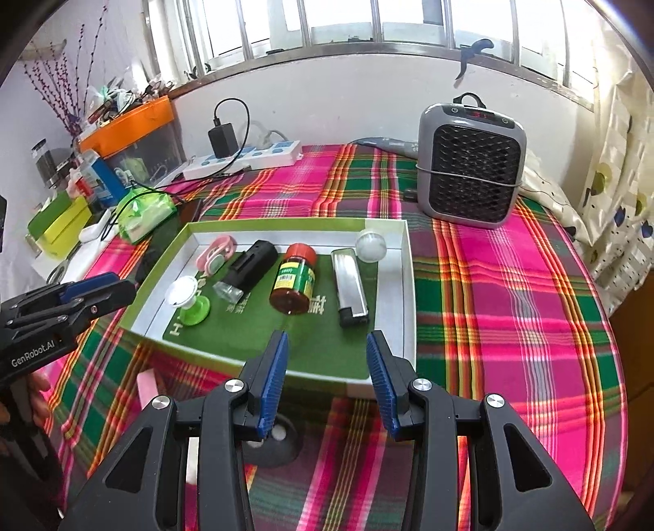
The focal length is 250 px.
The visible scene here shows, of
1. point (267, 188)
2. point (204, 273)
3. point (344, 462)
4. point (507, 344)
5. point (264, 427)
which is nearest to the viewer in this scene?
point (264, 427)

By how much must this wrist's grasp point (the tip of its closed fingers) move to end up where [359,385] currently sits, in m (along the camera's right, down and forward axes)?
(0.017, 0.024, -0.003)

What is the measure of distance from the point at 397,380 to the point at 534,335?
0.168m

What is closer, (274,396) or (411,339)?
(274,396)

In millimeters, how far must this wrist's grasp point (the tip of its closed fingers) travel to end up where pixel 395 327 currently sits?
74

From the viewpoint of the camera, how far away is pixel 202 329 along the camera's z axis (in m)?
0.199

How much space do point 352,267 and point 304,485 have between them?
6.79 inches

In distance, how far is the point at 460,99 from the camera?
201mm

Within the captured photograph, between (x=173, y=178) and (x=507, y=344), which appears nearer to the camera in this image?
(x=507, y=344)

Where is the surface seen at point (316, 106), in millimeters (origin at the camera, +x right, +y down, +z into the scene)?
(-19, -345, 435)

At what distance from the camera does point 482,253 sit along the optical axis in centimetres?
22.2

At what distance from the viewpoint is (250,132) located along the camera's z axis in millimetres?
508

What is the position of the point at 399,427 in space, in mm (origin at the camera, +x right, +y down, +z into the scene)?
(23, 47, 65)

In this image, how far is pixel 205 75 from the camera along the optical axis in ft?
1.345

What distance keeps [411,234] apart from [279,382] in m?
0.214

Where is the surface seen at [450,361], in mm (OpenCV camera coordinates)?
(90, 63, 158)

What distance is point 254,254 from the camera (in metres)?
0.226

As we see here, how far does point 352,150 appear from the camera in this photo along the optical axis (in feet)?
1.448

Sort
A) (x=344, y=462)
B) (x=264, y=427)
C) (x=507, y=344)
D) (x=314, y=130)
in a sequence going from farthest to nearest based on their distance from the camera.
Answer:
1. (x=314, y=130)
2. (x=507, y=344)
3. (x=344, y=462)
4. (x=264, y=427)

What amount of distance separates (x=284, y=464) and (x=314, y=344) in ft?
0.297

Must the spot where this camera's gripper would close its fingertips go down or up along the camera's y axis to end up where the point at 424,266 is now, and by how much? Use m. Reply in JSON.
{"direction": "up", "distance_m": 0.044}

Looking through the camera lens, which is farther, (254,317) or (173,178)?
(173,178)

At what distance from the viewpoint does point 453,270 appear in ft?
0.692

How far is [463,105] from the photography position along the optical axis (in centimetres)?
17.6

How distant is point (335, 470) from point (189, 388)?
0.126 meters

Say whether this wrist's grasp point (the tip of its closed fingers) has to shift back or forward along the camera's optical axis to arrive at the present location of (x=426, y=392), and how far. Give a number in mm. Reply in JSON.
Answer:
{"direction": "back", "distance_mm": 56}

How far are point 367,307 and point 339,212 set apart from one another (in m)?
0.137
